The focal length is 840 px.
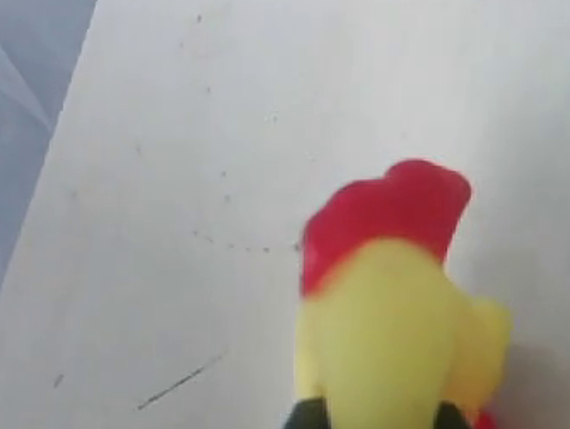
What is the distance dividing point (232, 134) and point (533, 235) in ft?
0.383

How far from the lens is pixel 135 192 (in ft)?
0.925

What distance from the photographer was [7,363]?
1.009 ft

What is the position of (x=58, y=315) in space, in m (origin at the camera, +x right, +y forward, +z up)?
(-0.075, 0.291, -0.034)

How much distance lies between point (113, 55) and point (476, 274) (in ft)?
0.698

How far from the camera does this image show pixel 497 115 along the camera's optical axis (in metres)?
0.174

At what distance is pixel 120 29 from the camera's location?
0.339m

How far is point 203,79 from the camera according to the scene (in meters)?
0.275

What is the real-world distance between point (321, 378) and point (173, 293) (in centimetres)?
14.0

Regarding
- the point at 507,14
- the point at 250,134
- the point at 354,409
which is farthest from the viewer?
the point at 250,134

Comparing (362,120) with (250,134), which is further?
(250,134)

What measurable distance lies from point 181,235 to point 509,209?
11.7 centimetres

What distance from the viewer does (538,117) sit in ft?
0.541

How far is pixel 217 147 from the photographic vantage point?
25.4cm

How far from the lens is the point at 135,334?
25.1 centimetres

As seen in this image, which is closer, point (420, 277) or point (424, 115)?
point (420, 277)

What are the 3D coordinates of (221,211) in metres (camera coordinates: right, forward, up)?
(-0.018, 0.241, 0.001)

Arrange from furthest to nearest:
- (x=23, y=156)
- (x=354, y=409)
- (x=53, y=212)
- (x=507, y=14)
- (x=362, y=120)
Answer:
(x=23, y=156), (x=53, y=212), (x=362, y=120), (x=507, y=14), (x=354, y=409)

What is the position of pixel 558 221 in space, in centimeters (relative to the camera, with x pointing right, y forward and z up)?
(5.1, 15.2, -0.1)

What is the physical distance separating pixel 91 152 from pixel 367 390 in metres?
0.235

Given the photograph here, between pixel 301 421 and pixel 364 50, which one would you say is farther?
pixel 364 50

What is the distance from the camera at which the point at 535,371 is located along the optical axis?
145 millimetres

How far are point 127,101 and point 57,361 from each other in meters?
0.095
